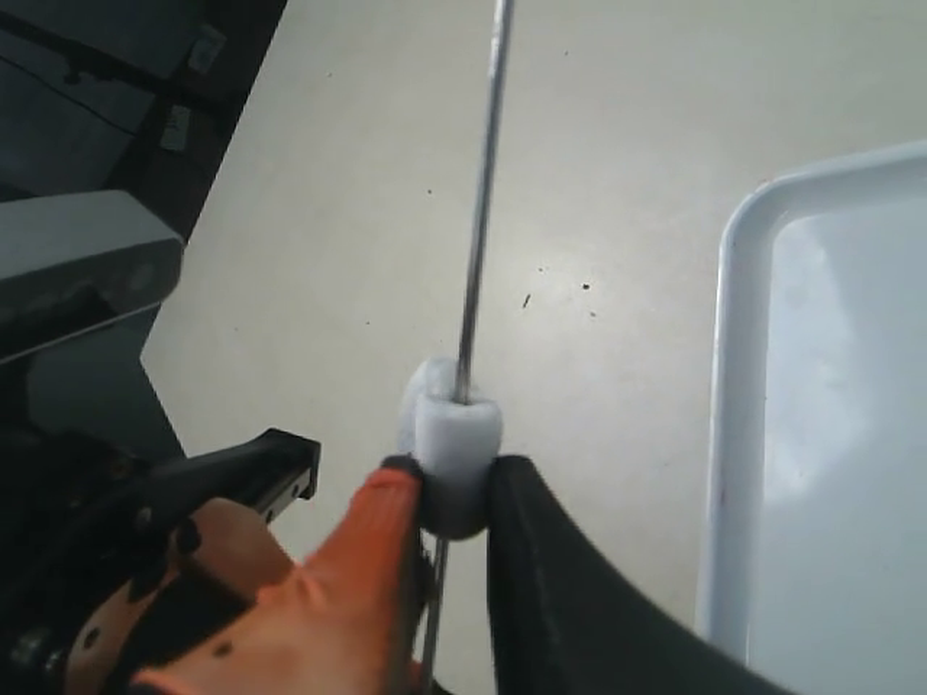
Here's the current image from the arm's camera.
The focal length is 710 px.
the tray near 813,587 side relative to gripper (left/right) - right
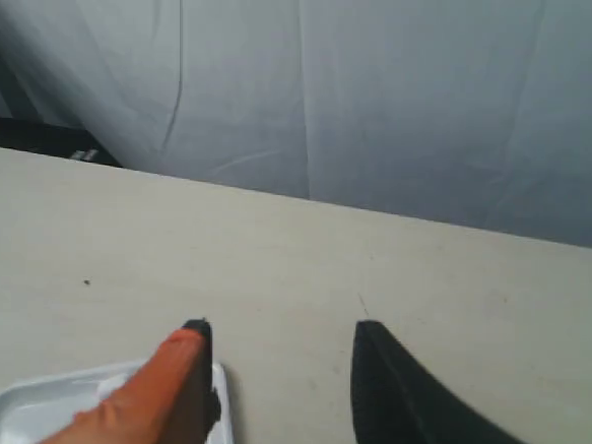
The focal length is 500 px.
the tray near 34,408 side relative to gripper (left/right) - left
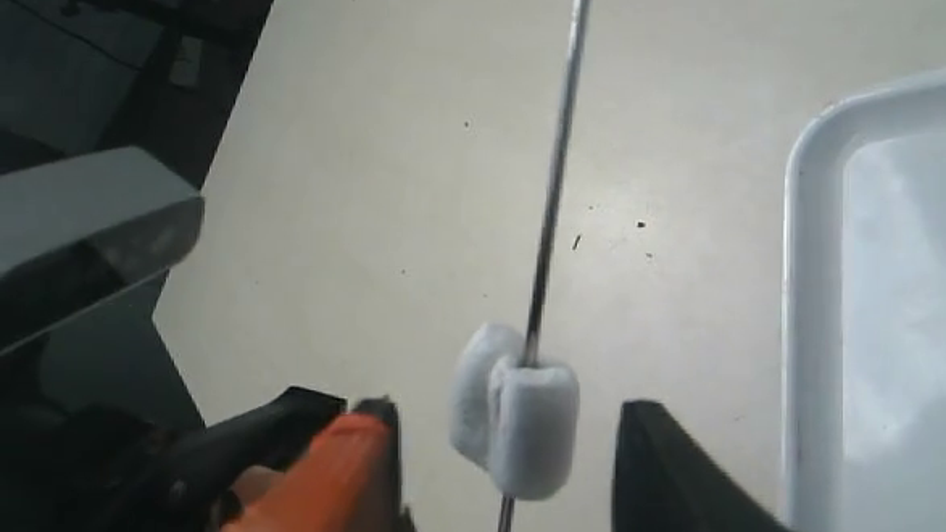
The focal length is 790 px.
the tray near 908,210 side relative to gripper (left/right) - right
